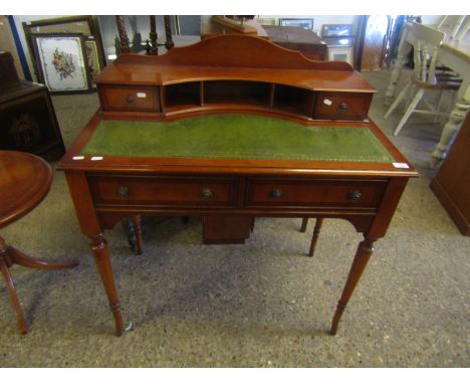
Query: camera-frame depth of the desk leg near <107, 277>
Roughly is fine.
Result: About 1.5 meters
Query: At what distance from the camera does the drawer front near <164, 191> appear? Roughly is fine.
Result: About 1.3 meters
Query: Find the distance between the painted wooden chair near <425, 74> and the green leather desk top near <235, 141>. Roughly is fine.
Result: About 2.4 meters
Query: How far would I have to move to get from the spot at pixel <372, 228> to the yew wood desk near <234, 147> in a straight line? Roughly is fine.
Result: About 0.5 meters
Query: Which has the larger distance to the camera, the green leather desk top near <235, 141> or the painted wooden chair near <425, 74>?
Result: The painted wooden chair
